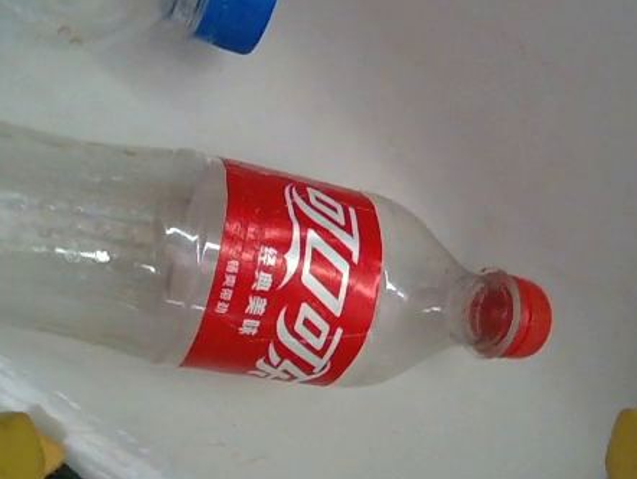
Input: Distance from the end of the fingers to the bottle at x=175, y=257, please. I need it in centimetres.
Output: My estimate: 6.6 cm.
